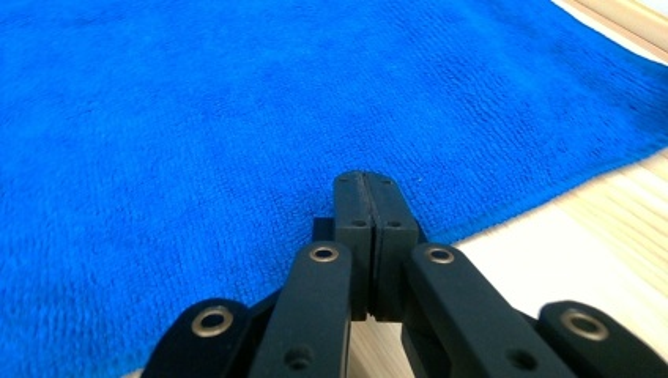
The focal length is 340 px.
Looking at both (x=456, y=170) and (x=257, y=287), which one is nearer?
(x=257, y=287)

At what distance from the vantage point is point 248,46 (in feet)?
0.582

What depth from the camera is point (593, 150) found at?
13.6 cm

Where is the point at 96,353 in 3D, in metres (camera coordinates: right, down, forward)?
(-0.064, 0.045, 0.092)

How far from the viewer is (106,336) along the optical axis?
0.308ft

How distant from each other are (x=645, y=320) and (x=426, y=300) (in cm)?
9.7

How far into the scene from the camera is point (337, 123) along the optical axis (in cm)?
15.4

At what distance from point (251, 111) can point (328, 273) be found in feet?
0.376

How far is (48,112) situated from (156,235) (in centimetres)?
10.0

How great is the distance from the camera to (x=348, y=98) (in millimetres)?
162

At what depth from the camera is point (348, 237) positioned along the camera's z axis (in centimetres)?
7.8

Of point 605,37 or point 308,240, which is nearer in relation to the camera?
point 308,240

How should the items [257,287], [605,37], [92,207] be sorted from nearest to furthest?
[257,287], [92,207], [605,37]

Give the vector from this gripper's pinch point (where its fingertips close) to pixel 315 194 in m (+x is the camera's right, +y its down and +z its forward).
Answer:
(-0.015, -0.004, 0.016)

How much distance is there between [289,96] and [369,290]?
109 mm

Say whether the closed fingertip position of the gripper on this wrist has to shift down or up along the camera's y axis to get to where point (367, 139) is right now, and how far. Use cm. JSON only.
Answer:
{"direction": "up", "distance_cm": 2.7}

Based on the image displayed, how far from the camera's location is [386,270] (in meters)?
0.078

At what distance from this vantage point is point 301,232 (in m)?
0.117

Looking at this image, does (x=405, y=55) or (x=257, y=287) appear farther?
(x=405, y=55)

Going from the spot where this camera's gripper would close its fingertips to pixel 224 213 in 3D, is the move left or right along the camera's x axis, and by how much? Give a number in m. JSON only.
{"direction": "left", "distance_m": 0.048}

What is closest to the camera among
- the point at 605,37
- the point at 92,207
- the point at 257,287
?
the point at 257,287

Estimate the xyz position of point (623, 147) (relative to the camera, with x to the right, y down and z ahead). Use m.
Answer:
(0.116, -0.017, 0.136)

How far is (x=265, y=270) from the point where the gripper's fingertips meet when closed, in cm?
3.6

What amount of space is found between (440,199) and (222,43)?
0.452ft

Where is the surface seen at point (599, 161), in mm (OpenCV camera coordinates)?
(105, -11, 134)

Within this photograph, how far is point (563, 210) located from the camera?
127 millimetres

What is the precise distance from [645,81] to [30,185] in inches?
9.97
